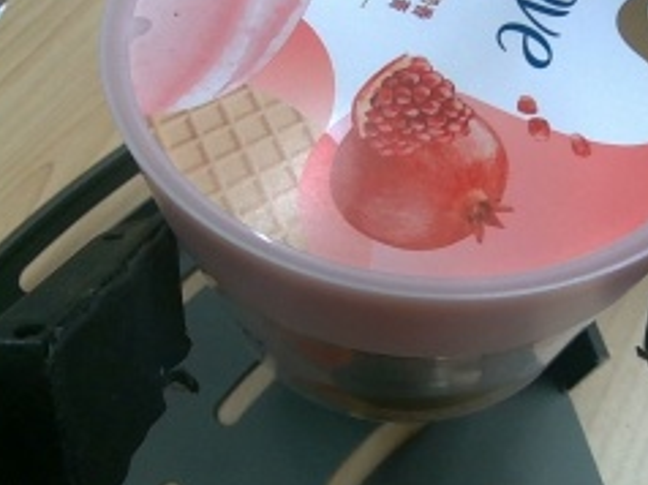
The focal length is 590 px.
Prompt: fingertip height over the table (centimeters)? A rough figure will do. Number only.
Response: 8

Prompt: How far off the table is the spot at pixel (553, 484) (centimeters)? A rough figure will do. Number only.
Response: 0

